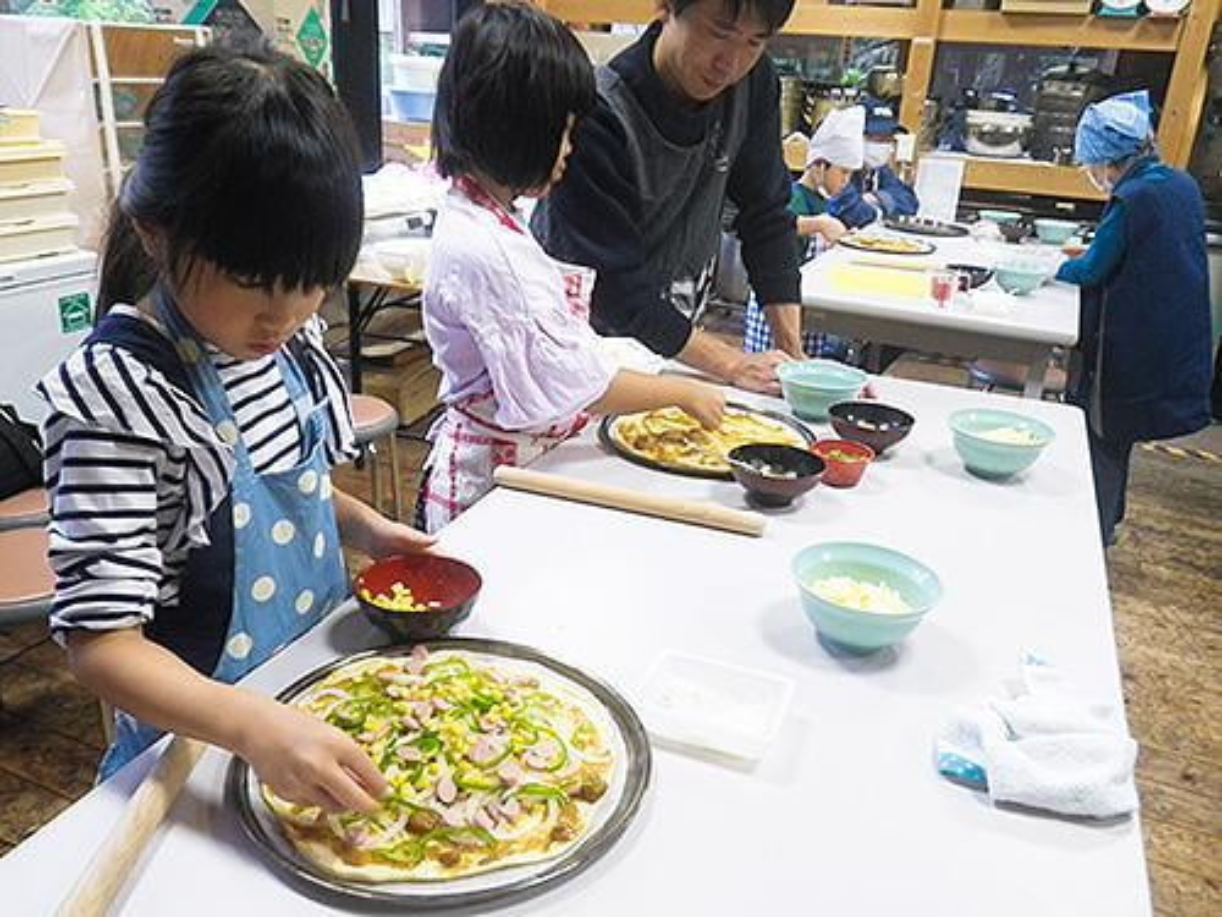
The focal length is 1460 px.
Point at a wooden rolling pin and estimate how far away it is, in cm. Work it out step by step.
Position in the image: (631, 500)
Opposite edges: (494, 473), (763, 526)
Span in pixels = √((763 − 494)² + (526 − 473)²) = 274 px
Actual span ≈ 34.4 cm
Depth = focal length × actual span ÷ span in pixels = 1460 × 34.4 ÷ 274 = 183.3 cm
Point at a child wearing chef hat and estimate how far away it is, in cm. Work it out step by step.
Position in the image: (817, 213)
Opposite edges: (771, 348), (849, 108)
Span in pixels = √((849 − 771)² + (348 − 108)²) = 252 px
Actual span ≈ 71.8 cm
Depth = focal length × actual span ÷ span in pixels = 1460 × 71.8 ÷ 252 = 416.0 cm
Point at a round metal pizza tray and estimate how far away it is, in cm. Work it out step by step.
Position in the image: (683, 468)
Opposite edges: (602, 443), (810, 431)
Span in pixels = √((810 − 602)² + (443 − 431)²) = 208 px
Actual span ≈ 29.7 cm
Depth = focal length × actual span ÷ span in pixels = 1460 × 29.7 ÷ 208 = 208.5 cm
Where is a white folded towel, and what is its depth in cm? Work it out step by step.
Position in the image: (1042, 749)
Opposite edges: (947, 722), (1132, 771)
Span in pixels = √((1132 − 947)² + (771 − 722)²) = 191 px
Actual span ≈ 18.4 cm
Depth = focal length × actual span ÷ span in pixels = 1460 × 18.4 ÷ 191 = 140.6 cm
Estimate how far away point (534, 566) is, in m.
1.697
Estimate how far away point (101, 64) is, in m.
3.025
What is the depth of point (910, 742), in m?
1.445
